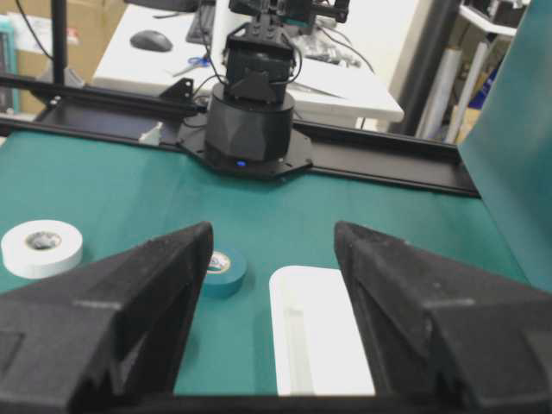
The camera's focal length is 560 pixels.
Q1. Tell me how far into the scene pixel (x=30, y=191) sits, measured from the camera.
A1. 67 cm

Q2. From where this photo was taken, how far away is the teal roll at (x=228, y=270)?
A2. 58 cm

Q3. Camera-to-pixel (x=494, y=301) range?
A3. 9 cm

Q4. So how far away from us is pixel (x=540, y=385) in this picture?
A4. 8 cm

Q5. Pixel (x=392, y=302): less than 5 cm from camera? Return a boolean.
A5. false

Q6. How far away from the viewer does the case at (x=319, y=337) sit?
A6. 54 cm

